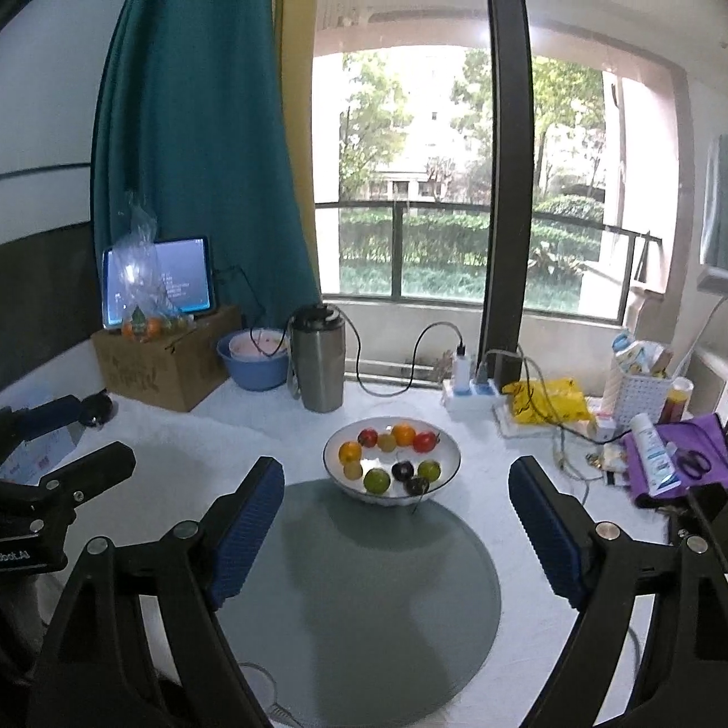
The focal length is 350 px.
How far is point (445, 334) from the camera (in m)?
2.071
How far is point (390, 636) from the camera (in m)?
0.233
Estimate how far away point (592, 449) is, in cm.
46.4
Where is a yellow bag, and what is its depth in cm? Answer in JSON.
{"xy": [567, 405], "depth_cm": 49.2}
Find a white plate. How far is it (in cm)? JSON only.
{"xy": [446, 453], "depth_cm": 45.8}
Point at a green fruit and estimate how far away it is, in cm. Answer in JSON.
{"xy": [377, 481], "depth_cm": 38.7}
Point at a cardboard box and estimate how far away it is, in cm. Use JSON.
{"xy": [172, 372], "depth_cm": 49.2}
